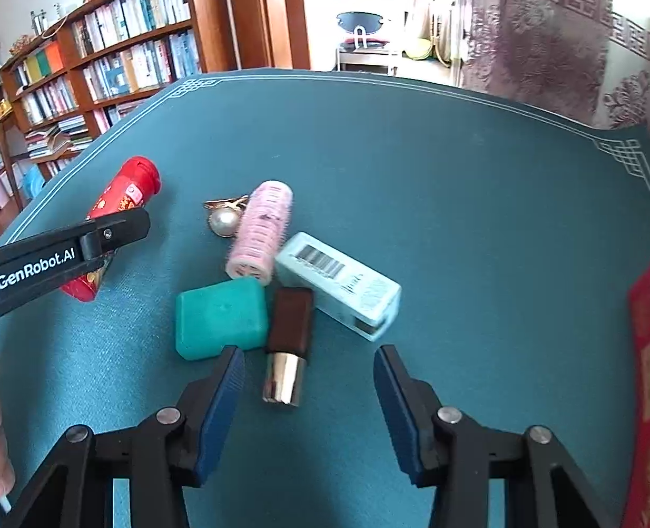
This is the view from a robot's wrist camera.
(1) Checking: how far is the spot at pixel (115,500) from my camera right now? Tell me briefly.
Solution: Close to 0.10 m.
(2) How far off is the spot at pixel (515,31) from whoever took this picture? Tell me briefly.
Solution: It's about 0.29 m away.
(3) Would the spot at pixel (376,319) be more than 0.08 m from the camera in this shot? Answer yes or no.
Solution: Yes.
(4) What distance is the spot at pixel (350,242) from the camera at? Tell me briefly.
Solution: It's roughly 0.21 m from the lens.
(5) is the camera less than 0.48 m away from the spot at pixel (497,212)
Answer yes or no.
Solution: Yes.
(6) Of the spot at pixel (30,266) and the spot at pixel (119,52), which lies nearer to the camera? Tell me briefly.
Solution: The nearer one is the spot at pixel (30,266).
